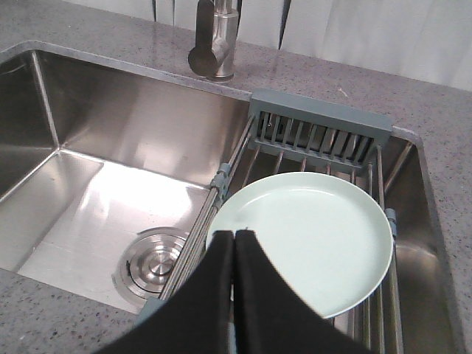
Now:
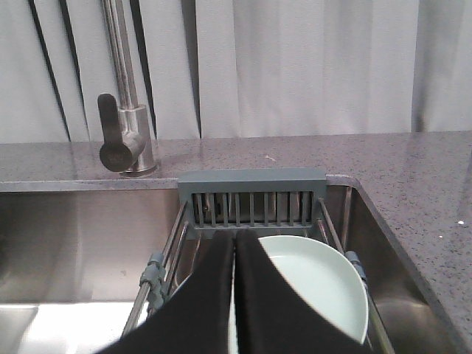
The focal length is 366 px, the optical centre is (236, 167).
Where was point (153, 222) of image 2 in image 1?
[220, 125]
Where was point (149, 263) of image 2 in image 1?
[218, 172]
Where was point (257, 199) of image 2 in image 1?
[319, 130]
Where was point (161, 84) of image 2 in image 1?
out of view
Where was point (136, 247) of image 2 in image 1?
[200, 141]
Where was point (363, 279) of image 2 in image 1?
[393, 235]
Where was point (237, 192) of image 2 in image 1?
[303, 121]
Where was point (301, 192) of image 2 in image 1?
[362, 136]
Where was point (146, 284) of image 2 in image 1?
[214, 189]
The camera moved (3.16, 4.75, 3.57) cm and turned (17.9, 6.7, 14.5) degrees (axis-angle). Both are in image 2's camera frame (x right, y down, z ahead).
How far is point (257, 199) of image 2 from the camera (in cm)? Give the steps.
Same point in image 1: (319, 130)
Lens distortion: small
Without the rotation = (319, 130) rotated by (-17.9, -6.7, -14.5) degrees = (278, 230)
Shift in y = 230 - 199 = 31 px
Pixels from centre = 230 - 167 = 63 px
Depth = (focal length * move down - pixels from centre * move ahead) / shift = (366 * 4.75 - 63 * 3.57) / 31 = (1738.5 - 224.91) / 31 = 1513.59 / 31 = 48.8 cm
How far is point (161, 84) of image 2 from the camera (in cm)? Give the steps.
Same point in image 1: out of view, so can't triangulate
Depth by eye: about 61.2 cm
